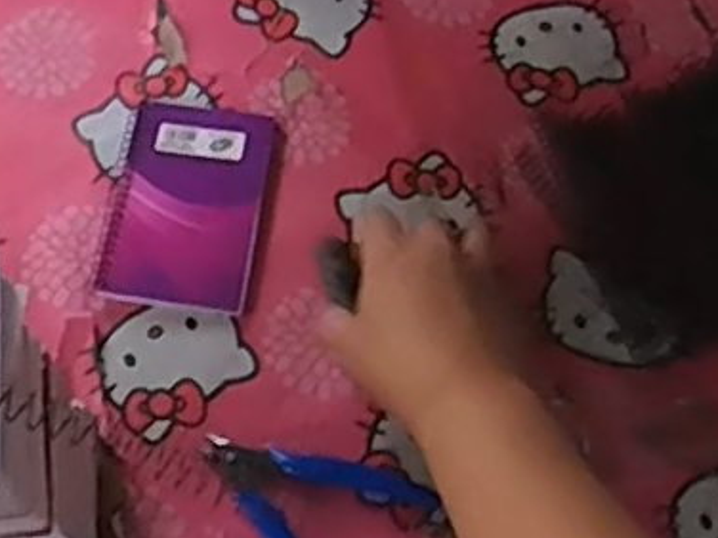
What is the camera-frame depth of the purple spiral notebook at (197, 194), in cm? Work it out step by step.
Edges: (204, 107), (164, 306)
Actual size across the view: about 11.6 cm
Size in pixels = sqrt((204 - 164)^2 + (306 - 107)^2) = 203 px
Focal length: about 1090 px
Distance from the camera = focal length * actual size / size in pixels = 1090 * 11.6 / 203 = 62.3 cm
